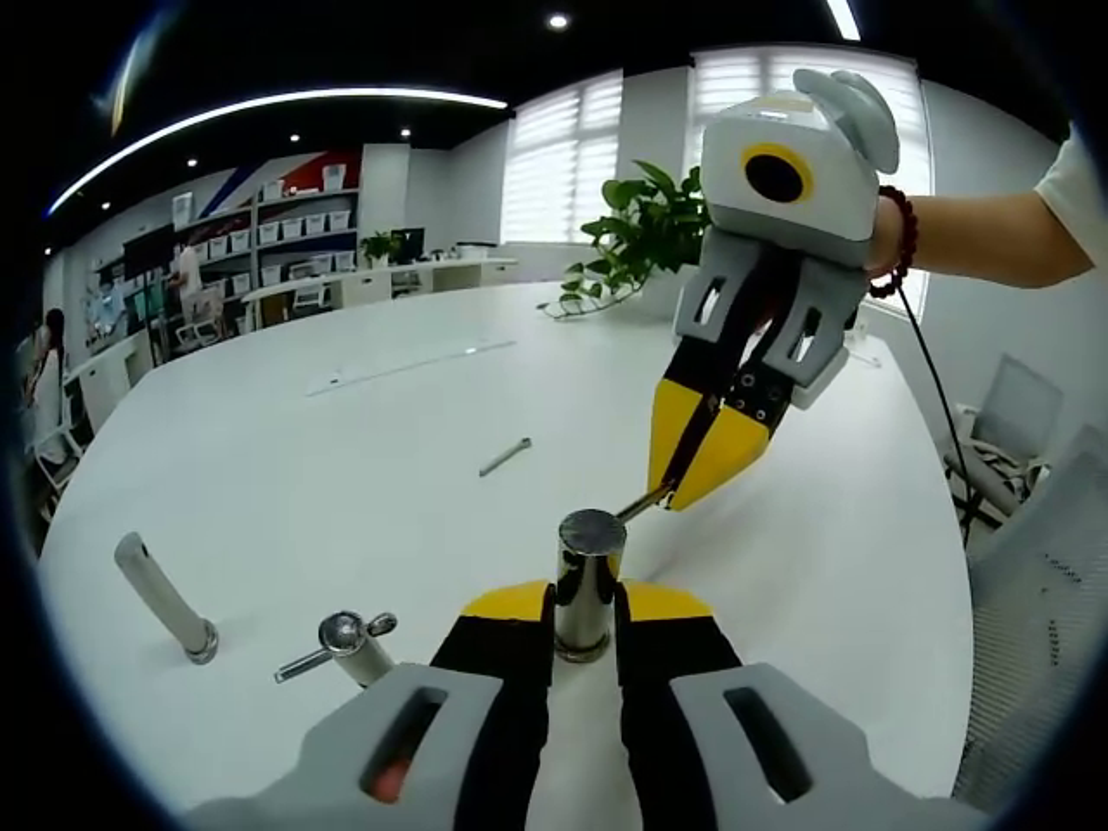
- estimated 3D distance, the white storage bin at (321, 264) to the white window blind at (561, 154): 330.9 centimetres
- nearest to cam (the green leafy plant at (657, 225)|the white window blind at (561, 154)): The green leafy plant
